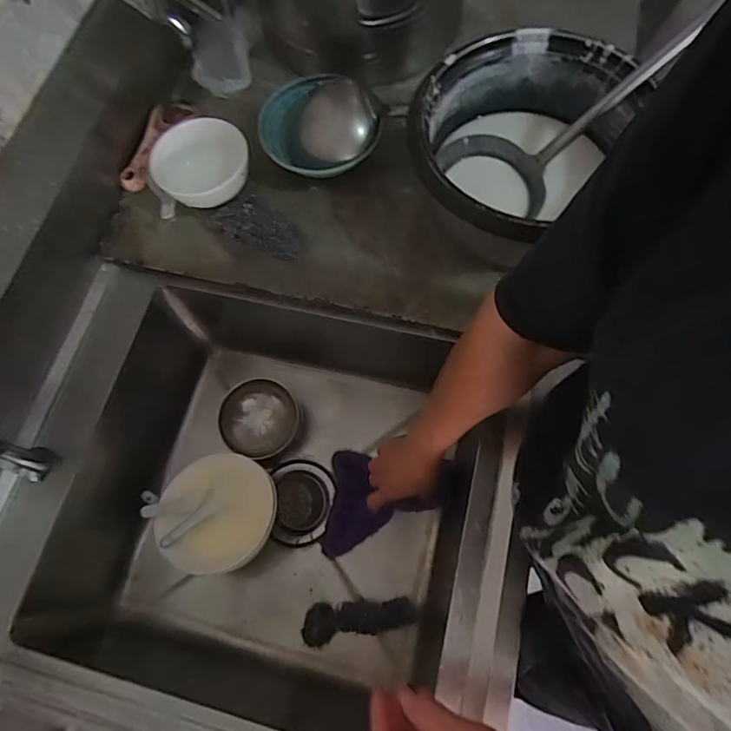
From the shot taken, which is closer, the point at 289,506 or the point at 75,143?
the point at 75,143

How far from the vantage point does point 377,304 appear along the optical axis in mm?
556

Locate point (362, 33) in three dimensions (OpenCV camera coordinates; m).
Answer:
(-0.004, -0.399, 0.598)

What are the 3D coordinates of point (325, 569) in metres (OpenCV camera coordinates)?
(-0.054, 0.275, 0.671)

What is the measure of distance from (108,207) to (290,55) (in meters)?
0.313

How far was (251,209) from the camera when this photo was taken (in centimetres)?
58.7

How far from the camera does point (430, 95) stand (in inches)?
19.86

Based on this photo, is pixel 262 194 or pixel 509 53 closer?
pixel 509 53

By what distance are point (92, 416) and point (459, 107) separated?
60.9cm

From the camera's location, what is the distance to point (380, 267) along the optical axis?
0.580 metres

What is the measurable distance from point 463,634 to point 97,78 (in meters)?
0.923

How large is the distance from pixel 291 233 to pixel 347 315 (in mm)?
121

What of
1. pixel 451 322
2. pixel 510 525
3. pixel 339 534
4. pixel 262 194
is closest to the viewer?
pixel 510 525

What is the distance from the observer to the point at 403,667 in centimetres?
61.8

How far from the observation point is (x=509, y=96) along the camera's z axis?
1.916 ft

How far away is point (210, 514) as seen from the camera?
654 millimetres

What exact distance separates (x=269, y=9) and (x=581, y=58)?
0.383 meters

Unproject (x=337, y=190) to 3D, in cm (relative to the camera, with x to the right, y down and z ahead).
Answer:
(-3.5, -21.6, 61.4)

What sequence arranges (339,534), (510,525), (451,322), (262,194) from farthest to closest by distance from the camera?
(339,534)
(262,194)
(451,322)
(510,525)

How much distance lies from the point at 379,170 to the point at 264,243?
0.561 feet

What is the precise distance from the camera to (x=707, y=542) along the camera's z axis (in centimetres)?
16.2

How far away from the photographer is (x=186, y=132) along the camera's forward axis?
0.588 metres

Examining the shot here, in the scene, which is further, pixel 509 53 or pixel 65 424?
pixel 65 424
